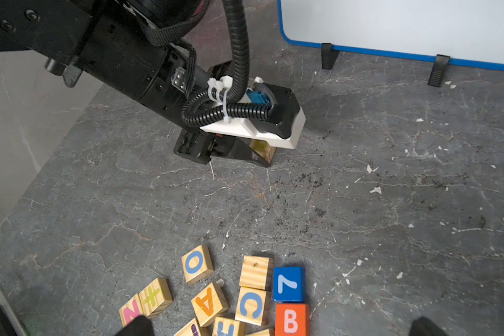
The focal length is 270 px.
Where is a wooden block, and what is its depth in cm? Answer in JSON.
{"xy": [197, 262], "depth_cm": 30.5}
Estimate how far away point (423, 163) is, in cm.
27.4
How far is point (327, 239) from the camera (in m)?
0.278
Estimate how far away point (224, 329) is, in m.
0.264
